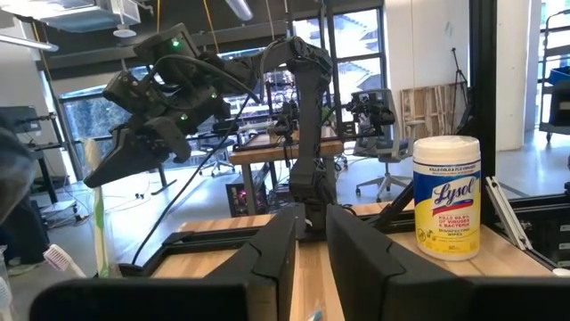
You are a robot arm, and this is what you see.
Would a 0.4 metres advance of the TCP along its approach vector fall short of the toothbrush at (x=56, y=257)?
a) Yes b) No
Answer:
b
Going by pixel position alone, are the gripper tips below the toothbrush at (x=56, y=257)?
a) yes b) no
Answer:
b
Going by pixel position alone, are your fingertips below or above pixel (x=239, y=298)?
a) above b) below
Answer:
a
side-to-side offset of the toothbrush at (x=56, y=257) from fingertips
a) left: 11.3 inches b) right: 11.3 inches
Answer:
a
